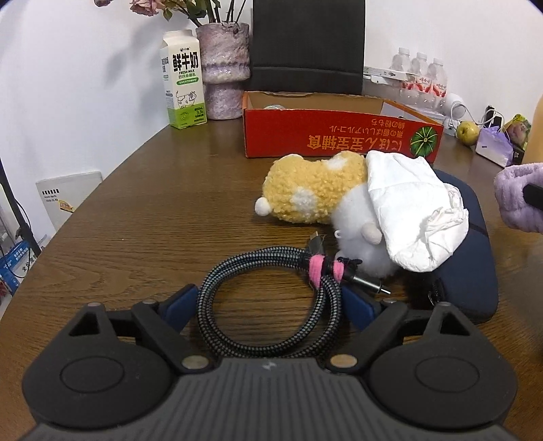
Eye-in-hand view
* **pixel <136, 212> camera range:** 25 centimeters
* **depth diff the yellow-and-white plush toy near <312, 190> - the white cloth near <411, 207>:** 4 centimeters
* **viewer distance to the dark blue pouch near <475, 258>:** 13 centimeters
